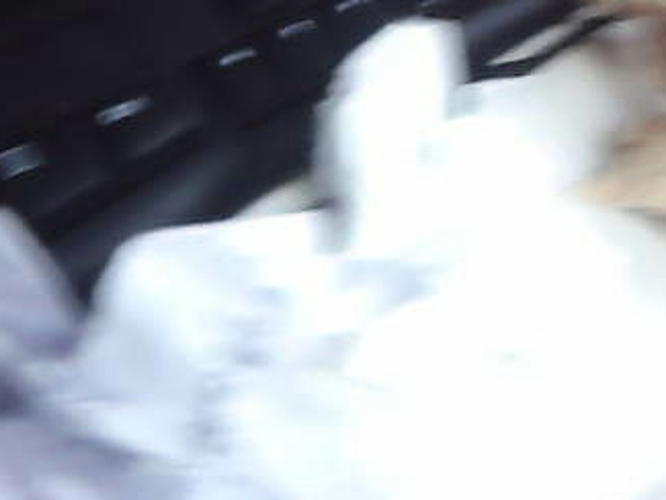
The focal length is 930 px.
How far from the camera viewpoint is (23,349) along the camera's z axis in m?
0.148

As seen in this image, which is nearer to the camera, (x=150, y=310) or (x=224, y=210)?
(x=150, y=310)

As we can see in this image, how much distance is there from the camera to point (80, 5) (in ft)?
0.658

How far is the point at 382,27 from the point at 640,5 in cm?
7.7

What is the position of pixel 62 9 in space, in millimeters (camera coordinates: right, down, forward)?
(-59, -53, 198)

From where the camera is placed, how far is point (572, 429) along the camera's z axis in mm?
202

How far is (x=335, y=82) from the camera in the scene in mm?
221

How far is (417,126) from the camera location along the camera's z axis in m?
0.199

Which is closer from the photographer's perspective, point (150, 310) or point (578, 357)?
point (150, 310)

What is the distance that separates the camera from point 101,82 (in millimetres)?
194

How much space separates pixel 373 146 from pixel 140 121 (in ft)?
0.162

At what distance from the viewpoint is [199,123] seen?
20.1 cm

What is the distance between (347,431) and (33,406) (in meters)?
0.063

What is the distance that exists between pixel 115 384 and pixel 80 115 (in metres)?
0.068

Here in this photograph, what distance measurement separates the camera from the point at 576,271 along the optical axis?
22.3 centimetres

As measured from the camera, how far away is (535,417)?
200mm

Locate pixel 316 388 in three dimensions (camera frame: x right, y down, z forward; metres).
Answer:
(-0.003, 0.027, 0.185)

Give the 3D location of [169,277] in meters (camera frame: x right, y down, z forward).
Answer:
(-0.025, 0.004, 0.139)

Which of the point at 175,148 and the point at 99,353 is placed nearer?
the point at 99,353

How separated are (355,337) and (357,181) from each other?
0.032 metres

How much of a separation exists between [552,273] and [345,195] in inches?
2.25
